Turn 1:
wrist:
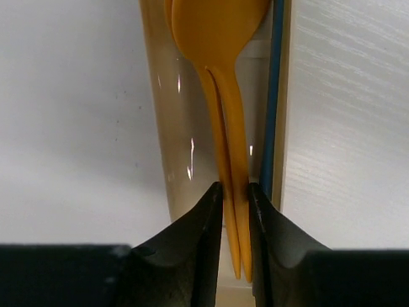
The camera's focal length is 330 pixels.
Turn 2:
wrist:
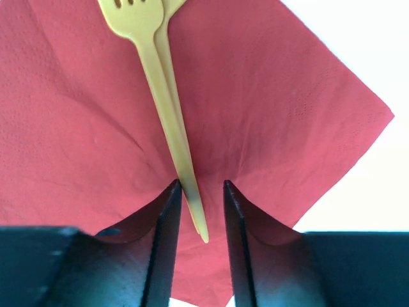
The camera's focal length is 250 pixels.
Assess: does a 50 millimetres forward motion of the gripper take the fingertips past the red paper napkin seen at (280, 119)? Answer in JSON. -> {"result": true}
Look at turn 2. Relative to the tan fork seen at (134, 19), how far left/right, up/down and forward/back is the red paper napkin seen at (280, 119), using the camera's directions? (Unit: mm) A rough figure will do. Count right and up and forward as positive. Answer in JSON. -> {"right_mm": 69, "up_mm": -33, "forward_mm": 43}
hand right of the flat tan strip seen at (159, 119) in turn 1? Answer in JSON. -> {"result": true}
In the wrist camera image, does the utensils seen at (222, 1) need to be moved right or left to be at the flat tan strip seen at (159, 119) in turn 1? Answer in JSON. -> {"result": "left"}
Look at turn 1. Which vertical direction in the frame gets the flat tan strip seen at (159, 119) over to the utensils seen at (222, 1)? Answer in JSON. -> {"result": "up"}
